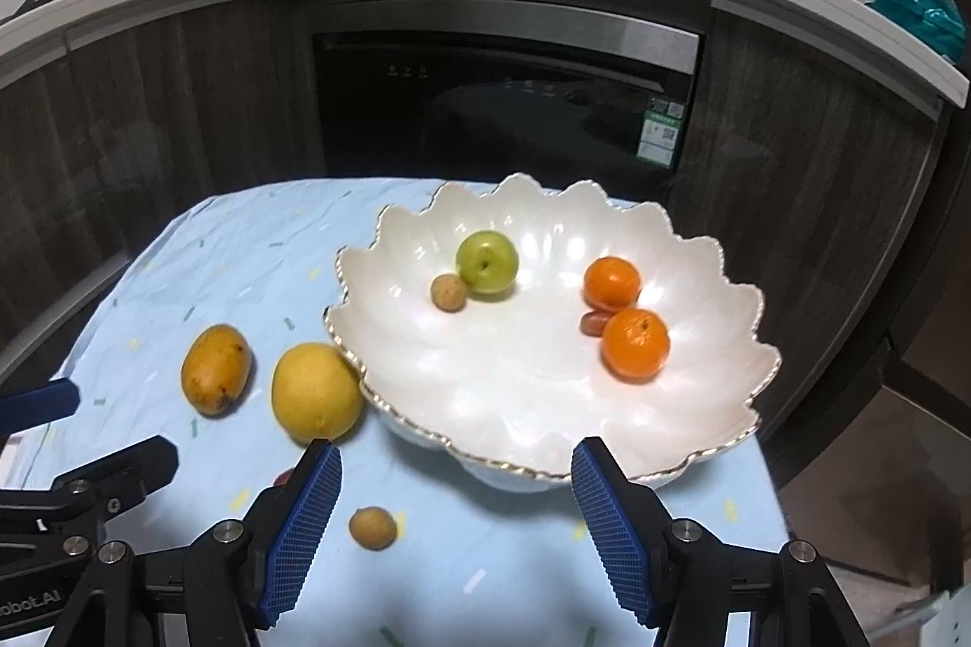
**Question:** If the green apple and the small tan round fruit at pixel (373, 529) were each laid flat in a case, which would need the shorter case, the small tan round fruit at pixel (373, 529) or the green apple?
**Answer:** the small tan round fruit

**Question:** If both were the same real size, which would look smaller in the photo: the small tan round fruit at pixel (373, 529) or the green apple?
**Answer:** the green apple

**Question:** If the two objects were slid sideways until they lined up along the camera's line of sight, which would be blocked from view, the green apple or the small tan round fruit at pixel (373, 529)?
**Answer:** the green apple

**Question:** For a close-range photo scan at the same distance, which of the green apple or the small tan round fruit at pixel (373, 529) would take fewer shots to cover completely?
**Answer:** the small tan round fruit

